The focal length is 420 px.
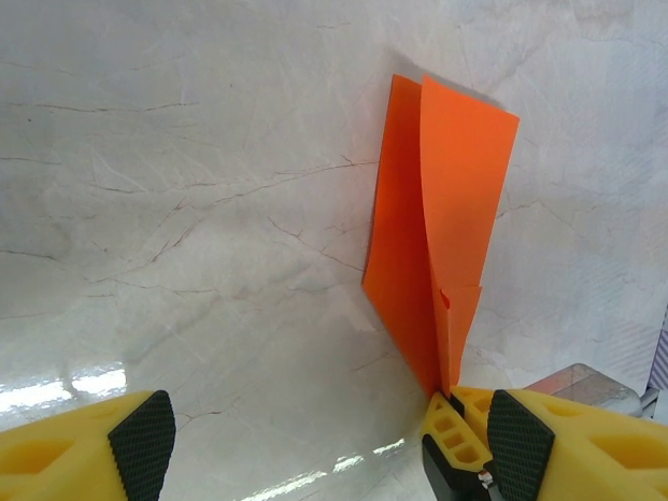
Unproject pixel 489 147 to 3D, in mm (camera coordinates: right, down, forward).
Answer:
(87, -57, 237)

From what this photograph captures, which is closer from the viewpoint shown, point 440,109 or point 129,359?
point 129,359

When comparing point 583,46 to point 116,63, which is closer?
point 116,63

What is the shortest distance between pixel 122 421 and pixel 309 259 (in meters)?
0.111

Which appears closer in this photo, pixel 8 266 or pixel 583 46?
pixel 8 266

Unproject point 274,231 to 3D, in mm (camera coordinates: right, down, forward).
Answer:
(-23, -7, 163)

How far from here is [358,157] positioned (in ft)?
0.598

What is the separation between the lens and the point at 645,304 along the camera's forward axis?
49.8cm

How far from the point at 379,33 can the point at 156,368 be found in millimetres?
157

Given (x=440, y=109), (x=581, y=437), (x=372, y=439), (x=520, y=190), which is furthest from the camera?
(x=520, y=190)

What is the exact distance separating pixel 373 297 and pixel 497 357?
0.143 m

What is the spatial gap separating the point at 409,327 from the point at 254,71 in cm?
14.8

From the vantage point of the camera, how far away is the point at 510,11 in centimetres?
22.7

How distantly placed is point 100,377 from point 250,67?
0.114m

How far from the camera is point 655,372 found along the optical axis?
0.635m

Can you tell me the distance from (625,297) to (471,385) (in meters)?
0.274

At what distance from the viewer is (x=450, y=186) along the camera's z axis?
223mm

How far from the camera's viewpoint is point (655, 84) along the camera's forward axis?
0.377 meters

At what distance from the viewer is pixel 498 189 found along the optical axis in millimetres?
252

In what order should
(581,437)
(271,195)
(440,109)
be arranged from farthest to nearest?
(440,109) > (271,195) > (581,437)

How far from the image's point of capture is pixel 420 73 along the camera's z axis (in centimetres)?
19.5

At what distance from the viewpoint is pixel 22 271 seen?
11.5cm

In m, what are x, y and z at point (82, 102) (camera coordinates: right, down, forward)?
(-0.070, -0.041, 0.116)
